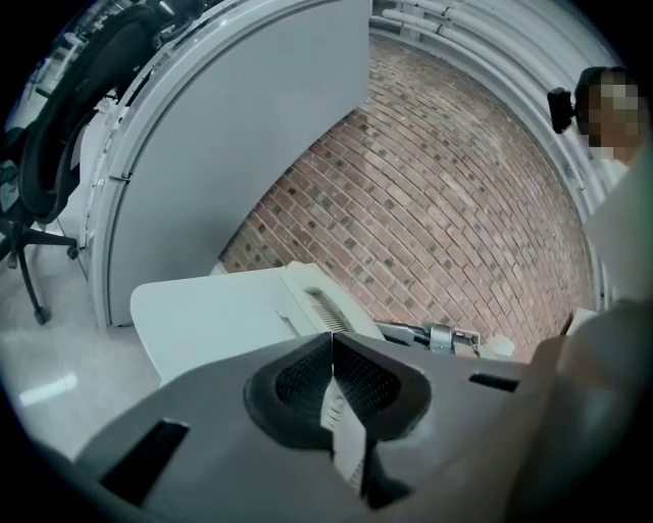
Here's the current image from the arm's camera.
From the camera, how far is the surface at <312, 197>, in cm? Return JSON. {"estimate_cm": 65.5}
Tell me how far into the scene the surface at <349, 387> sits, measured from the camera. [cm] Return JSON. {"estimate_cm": 8.8}
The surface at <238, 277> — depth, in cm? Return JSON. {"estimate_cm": 22.5}
